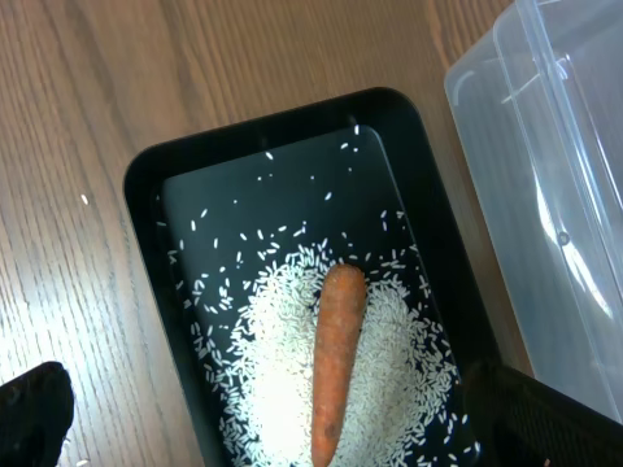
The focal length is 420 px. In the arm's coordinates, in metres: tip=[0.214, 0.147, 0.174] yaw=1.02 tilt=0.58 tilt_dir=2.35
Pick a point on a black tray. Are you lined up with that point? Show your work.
Black tray: pixel (208, 169)
Spot straight below the gripper: (219, 316)
Error right in the image: about -0.010 m
Error up in the image: about 0.096 m
Image right, in the arm's axes = (cos(yaw), sin(yaw)) = (cos(1.02), sin(1.02)) = (0.523, 0.852)
Image up, in the arm's axes = (-sin(yaw), cos(yaw)) = (-0.852, 0.523)
Move = error right * image right + error up * image up = -0.010 * (0.523, 0.852) + 0.096 * (-0.852, 0.523) = (-0.087, 0.042) m
Goal = tip + move = (0.214, 0.147) + (-0.087, 0.042) = (0.127, 0.189) m
Length of the move = sqrt((-0.087)^2 + 0.042^2) = 0.097 m
Lined up (within 0.02 m)? 0.097 >= 0.02, so no
